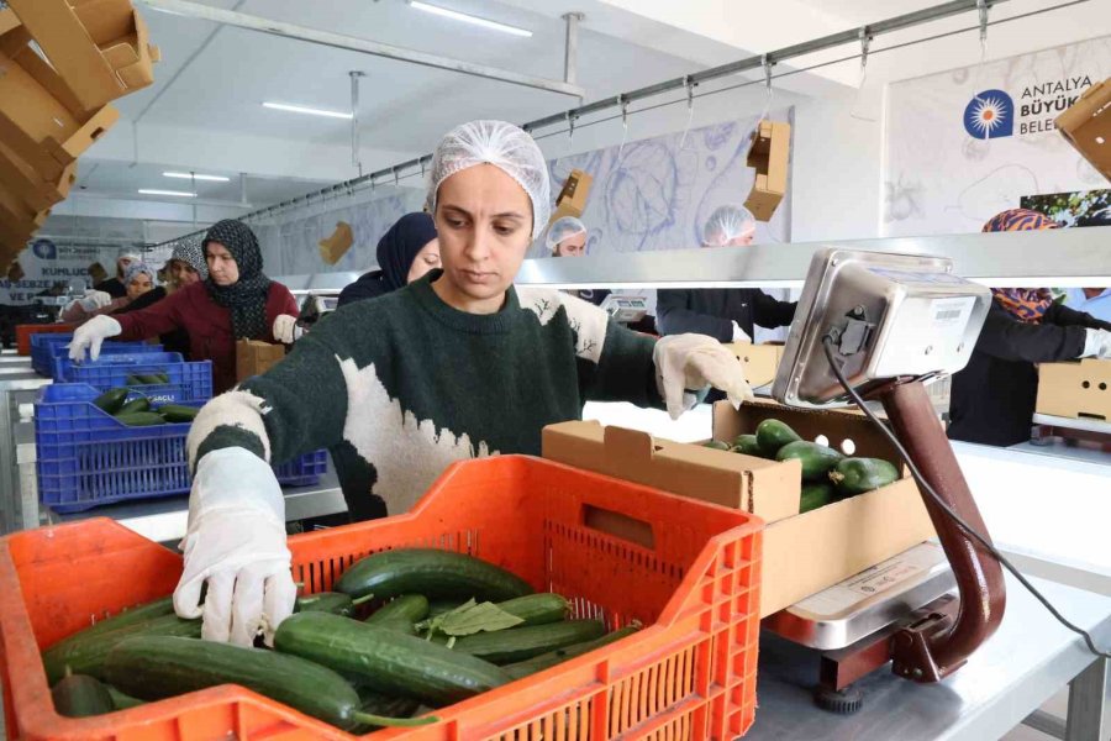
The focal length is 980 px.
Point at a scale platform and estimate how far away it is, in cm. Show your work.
Location: (867, 599)
Endpoints: (765, 629), (948, 567)
Size in pixels = sqrt((948 - 765)^2 + (629 - 567)^2) = 193 px
True size ≈ 17.0 cm
Distance from the camera = focal length * true size / size in pixels = 980 * 17.0 / 193 = 86.3 cm
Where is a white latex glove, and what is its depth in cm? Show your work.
Location: (236, 551)
Endpoints: (233, 447), (241, 645)
Size in pixels = sqrt((241 - 233)^2 + (645 - 447)^2) = 198 px
True size ≈ 15.3 cm
Distance from the camera = focal length * true size / size in pixels = 980 * 15.3 / 198 = 75.7 cm
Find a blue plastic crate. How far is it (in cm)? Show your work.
Location: (119, 453)
Endpoints: (35, 441), (319, 478)
Size in pixels = sqrt((319 - 35)^2 + (478 - 441)^2) = 286 px
True size ≈ 44.7 cm
Distance from the camera = focal length * true size / size in pixels = 980 * 44.7 / 286 = 153.2 cm
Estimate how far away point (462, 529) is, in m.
0.963
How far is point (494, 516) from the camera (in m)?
0.981
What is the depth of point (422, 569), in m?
0.870
